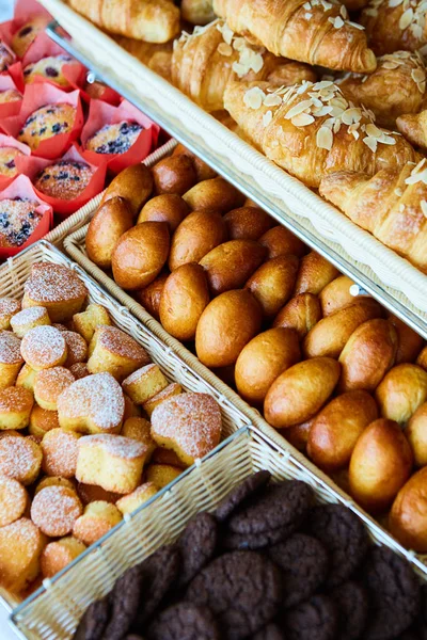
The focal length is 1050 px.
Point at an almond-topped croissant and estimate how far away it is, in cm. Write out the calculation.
Pixel: (314, 130)
Edge pixels: (224, 100), (416, 158)
Span in pixels = √((416 - 224)² + (158 - 100)²) = 201 px
Actual span ≈ 14.2 cm
Distance from the camera = focal length · actual span / span in pixels = 1050 · 14.2 / 201 = 74.2 cm
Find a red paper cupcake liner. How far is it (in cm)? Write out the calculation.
Pixel: (57, 203)
Edge pixels: (16, 165), (99, 192)
Span in pixels = √((99 - 16)² + (192 - 165)²) = 87 px
Actual span ≈ 7.6 cm
Distance from the camera = focal length · actual span / span in pixels = 1050 · 7.6 / 87 = 91.7 cm
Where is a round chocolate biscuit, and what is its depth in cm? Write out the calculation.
Pixel: (273, 511)
Edge pixels: (231, 532), (312, 492)
Span in pixels = √((312 - 231)² + (532 - 492)²) = 90 px
Actual span ≈ 5.5 cm
Distance from the camera = focal length · actual span / span in pixels = 1050 · 5.5 / 90 = 64.2 cm
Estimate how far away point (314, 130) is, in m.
0.74
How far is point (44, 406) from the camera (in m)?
0.74
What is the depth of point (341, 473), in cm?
71.3
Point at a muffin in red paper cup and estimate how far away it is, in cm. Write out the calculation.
Pixel: (64, 180)
Edge pixels: (0, 150), (103, 188)
Span in pixels = √((103 - 0)² + (188 - 150)²) = 110 px
Actual span ≈ 9.8 cm
Distance from the camera = focal length · actual span / span in pixels = 1050 · 9.8 / 110 = 93.5 cm
